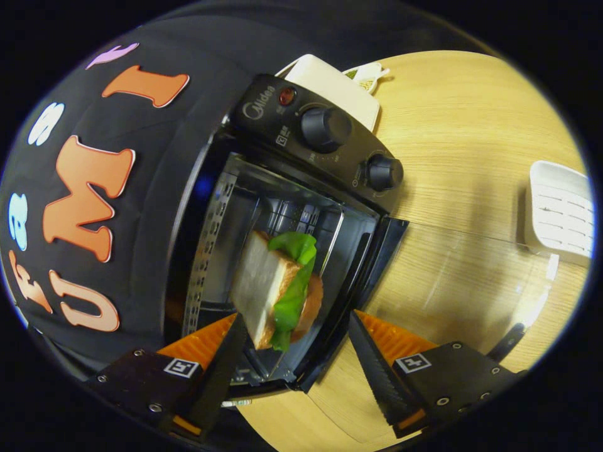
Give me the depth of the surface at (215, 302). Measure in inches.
12.1
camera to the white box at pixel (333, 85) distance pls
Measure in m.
0.181
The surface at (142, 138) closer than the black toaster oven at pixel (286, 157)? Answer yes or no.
No.
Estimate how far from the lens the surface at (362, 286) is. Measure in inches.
7.1
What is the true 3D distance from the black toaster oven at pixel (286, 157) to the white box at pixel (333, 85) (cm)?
17.1
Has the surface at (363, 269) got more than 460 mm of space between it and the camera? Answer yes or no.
No.
